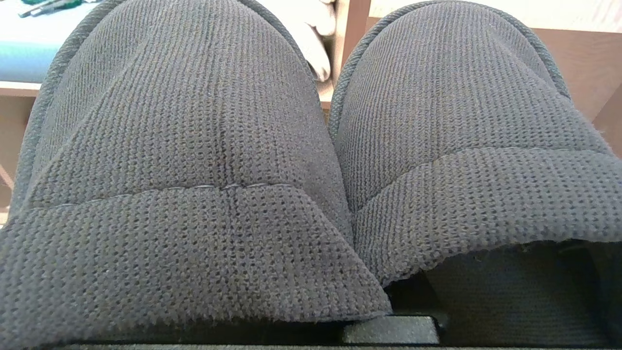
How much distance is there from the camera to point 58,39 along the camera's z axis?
1.940 ft

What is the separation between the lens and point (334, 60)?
2.247ft

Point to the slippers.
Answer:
(311, 145)

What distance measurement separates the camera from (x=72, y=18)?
2.043 feet
